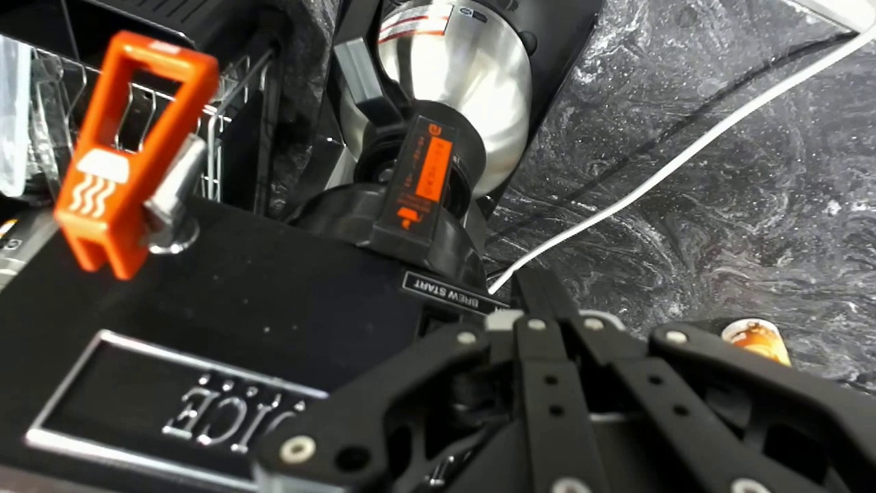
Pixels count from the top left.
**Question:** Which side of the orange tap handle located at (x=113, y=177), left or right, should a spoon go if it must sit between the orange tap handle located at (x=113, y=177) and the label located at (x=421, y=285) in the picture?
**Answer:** right

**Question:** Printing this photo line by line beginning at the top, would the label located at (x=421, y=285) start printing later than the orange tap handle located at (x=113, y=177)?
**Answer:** yes

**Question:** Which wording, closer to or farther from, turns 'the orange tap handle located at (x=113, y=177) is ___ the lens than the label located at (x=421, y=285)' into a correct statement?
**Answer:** closer to

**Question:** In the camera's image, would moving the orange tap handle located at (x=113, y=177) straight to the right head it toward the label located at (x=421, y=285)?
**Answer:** yes

